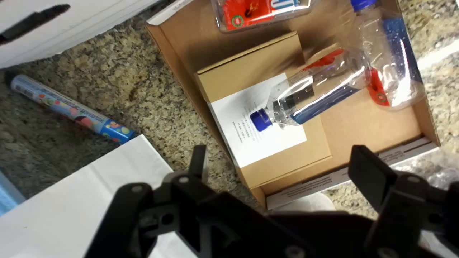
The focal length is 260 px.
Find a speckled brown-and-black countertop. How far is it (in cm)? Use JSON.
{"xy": [157, 100], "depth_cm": 48.8}
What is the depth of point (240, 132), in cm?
44.4
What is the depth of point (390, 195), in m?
0.10
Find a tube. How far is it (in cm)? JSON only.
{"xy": [73, 108], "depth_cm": 47.6}
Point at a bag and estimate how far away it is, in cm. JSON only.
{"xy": [79, 204], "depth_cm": 31.4}
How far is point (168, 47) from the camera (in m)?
0.43
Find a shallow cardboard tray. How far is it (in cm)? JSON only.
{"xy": [362, 120], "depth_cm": 46.0}
